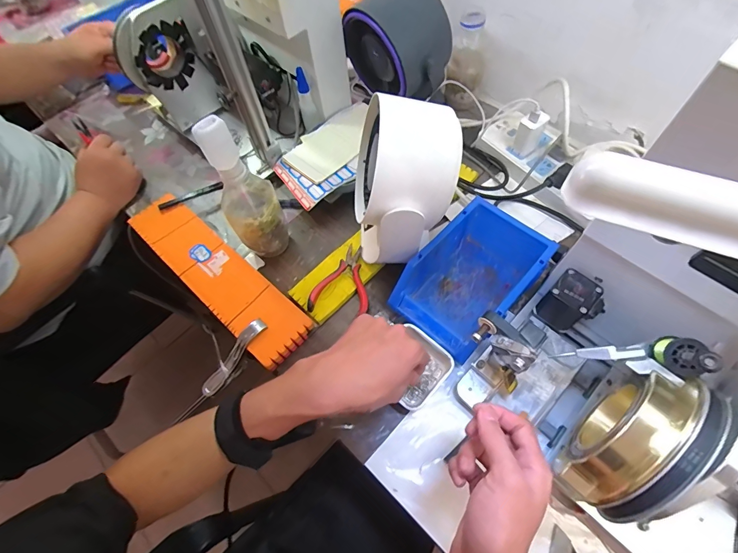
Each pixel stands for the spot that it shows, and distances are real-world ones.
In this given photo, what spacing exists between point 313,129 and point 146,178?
0.35 m

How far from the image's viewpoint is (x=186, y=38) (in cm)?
59.6

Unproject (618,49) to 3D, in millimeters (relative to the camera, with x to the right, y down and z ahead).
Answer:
(344, -312, 505)

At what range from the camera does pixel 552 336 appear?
42.2 cm

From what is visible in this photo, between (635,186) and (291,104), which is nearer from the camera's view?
(635,186)

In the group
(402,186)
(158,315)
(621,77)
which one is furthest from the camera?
(158,315)

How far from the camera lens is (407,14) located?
52.0 cm

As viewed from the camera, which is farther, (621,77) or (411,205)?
(621,77)

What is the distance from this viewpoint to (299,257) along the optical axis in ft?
1.87

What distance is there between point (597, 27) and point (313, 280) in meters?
0.53

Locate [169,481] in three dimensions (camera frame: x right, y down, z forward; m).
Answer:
(-0.176, 0.181, 0.324)

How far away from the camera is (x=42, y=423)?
0.77 metres

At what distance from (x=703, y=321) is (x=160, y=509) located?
0.53 m

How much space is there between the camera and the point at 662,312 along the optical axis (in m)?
0.37

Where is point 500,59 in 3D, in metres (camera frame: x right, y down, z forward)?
(0.225, -0.371, 0.627)

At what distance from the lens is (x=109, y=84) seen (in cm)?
87.4

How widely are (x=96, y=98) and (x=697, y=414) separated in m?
1.22

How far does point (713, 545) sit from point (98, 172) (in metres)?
0.94

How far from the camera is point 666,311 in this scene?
363 millimetres

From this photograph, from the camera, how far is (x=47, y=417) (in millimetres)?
775

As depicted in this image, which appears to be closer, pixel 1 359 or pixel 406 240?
pixel 406 240

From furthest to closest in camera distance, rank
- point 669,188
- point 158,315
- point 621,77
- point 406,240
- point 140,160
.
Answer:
point 158,315 > point 140,160 > point 621,77 > point 406,240 > point 669,188
